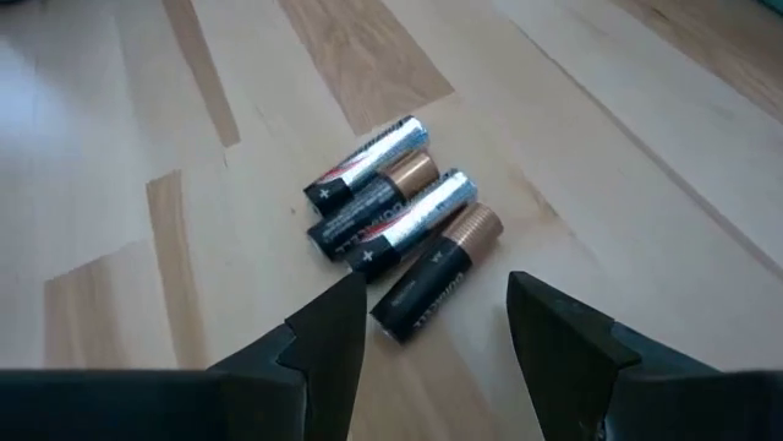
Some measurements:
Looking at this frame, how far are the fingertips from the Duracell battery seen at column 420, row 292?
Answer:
0.008 m
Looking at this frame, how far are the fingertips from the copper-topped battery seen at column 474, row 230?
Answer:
0.025 m
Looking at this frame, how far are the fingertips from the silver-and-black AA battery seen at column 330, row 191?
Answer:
0.052 m
